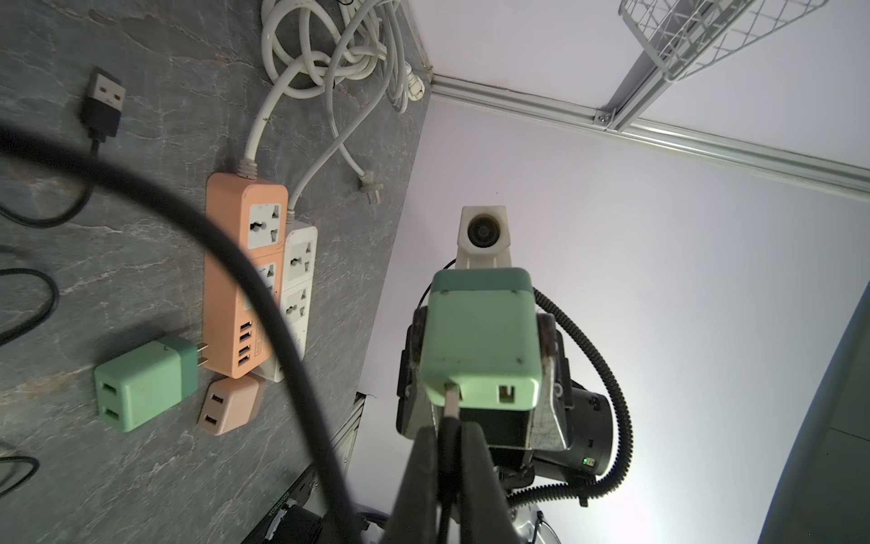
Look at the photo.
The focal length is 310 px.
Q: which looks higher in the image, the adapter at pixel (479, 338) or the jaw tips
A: the adapter at pixel (479, 338)
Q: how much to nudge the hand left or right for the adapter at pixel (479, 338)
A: 1.2 centimetres to the right
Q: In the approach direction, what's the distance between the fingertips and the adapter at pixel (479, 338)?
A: 1.2 centimetres
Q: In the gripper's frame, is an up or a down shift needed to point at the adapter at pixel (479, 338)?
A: up
